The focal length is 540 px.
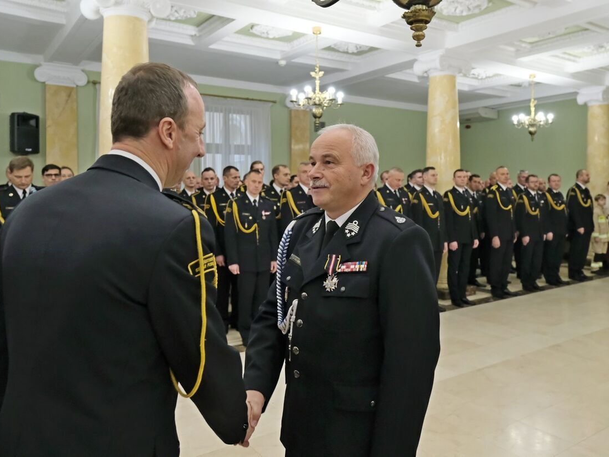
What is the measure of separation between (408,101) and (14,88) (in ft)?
29.2

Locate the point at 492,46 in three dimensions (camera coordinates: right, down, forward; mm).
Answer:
(2659, -2582, 7718)

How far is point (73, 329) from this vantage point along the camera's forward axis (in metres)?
1.00

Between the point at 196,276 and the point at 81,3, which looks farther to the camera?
the point at 81,3

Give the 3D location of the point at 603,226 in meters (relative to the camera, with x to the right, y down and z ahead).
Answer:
(5.04, -0.03, 9.22)

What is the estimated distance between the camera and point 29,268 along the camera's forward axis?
1019mm

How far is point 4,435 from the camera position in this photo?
1041mm

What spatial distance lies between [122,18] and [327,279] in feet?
14.4

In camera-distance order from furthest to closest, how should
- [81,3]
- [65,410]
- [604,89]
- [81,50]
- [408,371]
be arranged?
[604,89] → [81,50] → [81,3] → [408,371] → [65,410]

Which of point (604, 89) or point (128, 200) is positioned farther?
point (604, 89)

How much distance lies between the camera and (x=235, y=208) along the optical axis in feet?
17.2

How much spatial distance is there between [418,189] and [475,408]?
13.5ft

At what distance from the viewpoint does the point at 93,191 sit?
3.51ft

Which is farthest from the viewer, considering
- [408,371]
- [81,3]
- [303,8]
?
[303,8]

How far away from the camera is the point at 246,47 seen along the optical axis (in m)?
8.49

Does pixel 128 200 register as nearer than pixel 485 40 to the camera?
Yes

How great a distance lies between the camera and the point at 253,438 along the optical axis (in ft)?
10.1

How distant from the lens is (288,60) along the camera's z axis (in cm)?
894

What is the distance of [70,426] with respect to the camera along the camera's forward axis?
100 centimetres

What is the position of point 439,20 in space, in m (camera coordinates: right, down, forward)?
(1.81, -2.79, 7.26)

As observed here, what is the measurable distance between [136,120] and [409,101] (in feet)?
43.3

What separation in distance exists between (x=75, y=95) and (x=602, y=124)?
9.87m

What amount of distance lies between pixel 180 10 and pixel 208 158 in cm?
399
